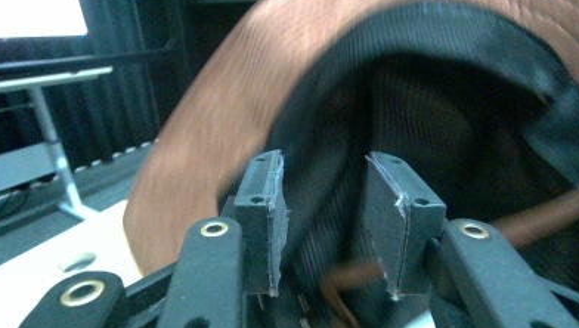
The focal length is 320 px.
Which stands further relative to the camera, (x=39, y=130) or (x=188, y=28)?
(x=39, y=130)

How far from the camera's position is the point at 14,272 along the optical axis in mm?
426

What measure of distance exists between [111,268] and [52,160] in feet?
4.863

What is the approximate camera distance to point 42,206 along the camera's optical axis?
5.718 feet

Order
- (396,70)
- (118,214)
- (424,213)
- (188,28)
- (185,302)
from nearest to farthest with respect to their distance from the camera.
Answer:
(185,302) < (424,213) < (396,70) < (118,214) < (188,28)

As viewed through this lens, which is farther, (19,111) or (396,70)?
(19,111)

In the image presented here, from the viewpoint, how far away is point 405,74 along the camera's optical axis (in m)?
0.149

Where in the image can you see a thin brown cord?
[544, 213]

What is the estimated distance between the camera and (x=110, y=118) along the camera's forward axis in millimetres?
2254

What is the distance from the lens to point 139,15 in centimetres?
225.6

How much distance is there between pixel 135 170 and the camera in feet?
7.182

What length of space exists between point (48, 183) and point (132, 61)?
1084 millimetres

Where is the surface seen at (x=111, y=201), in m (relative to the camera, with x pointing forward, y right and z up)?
(1.798, -0.992, -0.210)

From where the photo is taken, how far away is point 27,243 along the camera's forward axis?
1471 mm

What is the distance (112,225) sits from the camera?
0.523m

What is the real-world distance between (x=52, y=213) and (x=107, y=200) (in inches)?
10.14

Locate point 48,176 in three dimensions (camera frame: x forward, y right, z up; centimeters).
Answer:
(188.8, -141.2, -7.3)
